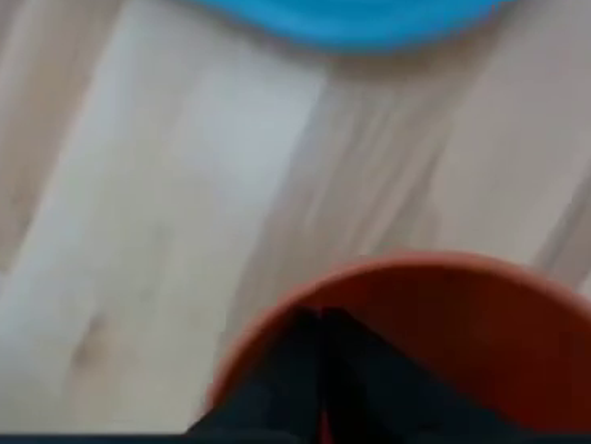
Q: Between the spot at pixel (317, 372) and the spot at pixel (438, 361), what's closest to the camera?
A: Going with the spot at pixel (317, 372).
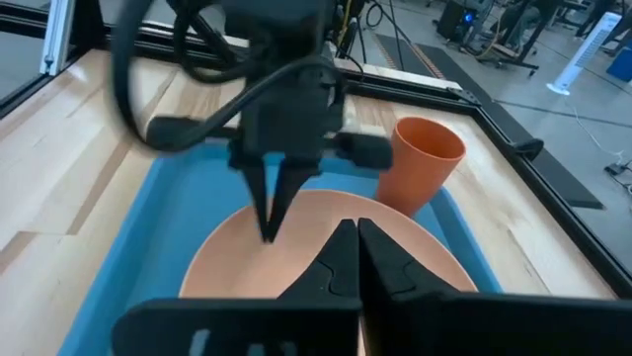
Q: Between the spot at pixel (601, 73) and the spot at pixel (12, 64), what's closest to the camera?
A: Going with the spot at pixel (12, 64).
